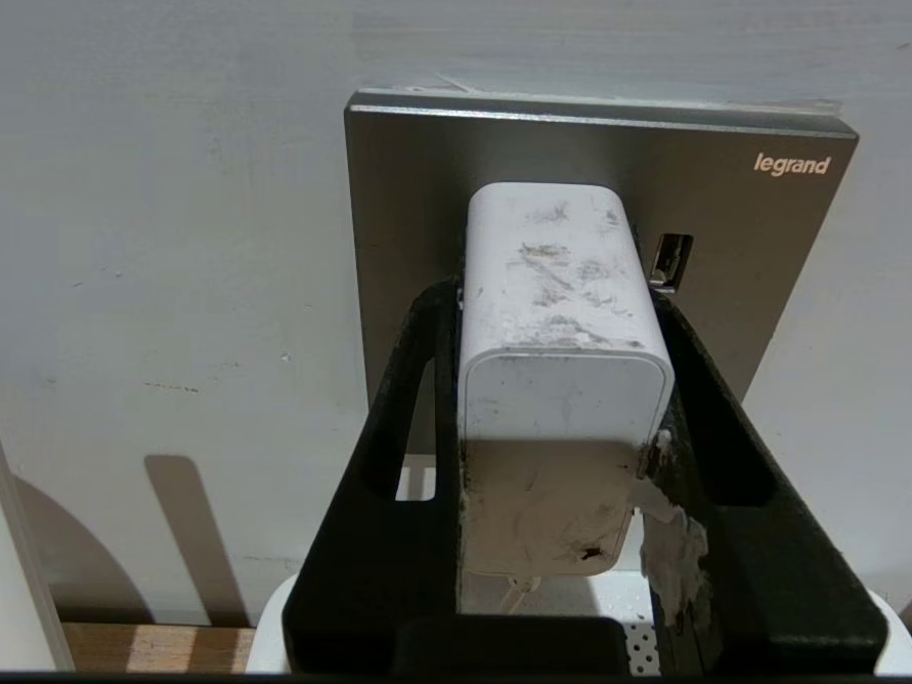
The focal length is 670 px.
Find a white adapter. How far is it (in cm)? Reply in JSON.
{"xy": [563, 376], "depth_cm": 9.2}
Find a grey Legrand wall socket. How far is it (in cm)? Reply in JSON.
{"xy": [723, 176], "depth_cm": 11.3}
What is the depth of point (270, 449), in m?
0.17
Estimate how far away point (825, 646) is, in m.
0.07
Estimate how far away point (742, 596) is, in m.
0.07
